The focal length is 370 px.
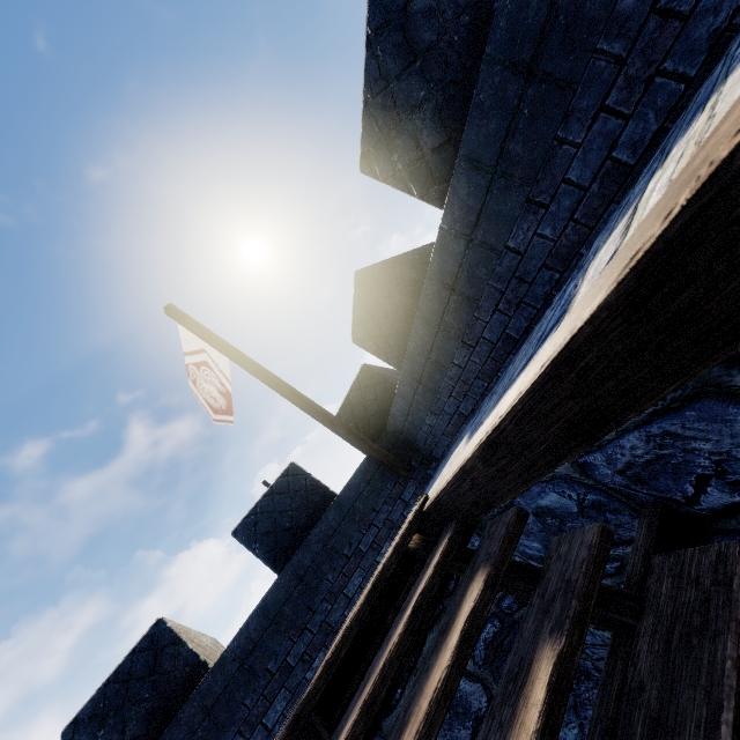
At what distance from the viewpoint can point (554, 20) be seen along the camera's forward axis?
176 centimetres

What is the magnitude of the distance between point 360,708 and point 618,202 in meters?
2.78

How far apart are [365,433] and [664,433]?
5.55m

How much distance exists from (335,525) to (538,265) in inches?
169

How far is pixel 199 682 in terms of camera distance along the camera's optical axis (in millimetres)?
4441

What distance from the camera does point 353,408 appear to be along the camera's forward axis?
21.8 ft

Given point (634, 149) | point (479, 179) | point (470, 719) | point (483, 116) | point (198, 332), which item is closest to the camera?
point (634, 149)

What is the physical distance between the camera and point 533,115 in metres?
2.06

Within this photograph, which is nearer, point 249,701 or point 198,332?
point 249,701

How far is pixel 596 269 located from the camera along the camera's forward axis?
52.6 inches

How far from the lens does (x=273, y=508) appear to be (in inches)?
220

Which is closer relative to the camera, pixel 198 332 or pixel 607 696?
pixel 607 696

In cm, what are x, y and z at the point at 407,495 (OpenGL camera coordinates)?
(57, -189, -557)

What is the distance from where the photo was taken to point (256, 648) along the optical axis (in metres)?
4.44

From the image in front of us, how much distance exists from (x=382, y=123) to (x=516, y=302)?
176cm

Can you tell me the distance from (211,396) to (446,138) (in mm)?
7251

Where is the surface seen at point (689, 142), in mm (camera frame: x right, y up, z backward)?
(873, 620, -1010)

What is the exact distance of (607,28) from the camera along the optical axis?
169 centimetres

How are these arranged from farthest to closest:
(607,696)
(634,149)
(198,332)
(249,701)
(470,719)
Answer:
(198,332)
(249,701)
(470,719)
(634,149)
(607,696)

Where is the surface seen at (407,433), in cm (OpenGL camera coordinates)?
(58, -97, -572)

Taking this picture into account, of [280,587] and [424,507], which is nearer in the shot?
[424,507]

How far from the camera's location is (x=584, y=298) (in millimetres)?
878

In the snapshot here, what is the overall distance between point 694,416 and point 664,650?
0.65 metres
